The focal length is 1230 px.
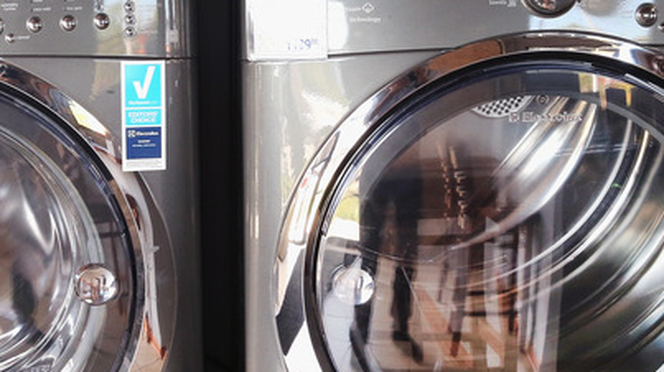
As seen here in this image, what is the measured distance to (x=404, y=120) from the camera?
144cm

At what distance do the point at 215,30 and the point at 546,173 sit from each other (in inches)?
26.0

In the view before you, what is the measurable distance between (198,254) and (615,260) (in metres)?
0.53

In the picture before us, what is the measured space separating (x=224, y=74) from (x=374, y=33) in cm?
57

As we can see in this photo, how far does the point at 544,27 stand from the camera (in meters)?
1.45

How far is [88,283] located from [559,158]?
0.59m

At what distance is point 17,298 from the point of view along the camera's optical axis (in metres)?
1.50

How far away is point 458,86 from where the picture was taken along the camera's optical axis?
4.76 feet

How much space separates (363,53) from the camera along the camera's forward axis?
4.70 feet

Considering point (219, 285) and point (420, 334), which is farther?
point (219, 285)

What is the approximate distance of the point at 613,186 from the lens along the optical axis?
1.55 meters

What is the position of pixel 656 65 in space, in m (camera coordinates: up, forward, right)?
(0.14, 1.48, 0.37)

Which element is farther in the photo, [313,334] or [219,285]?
[219,285]

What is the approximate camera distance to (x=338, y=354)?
1.50m

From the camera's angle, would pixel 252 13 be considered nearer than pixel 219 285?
Yes

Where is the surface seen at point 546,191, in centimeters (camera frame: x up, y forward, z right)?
(-1, 153, 26)

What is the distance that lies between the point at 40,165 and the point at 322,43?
14.2 inches

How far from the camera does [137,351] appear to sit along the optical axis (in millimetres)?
1476

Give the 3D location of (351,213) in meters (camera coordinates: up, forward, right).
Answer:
(-0.03, 1.46, 0.02)

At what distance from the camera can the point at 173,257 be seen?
1.47 m

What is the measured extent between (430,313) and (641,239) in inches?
11.2
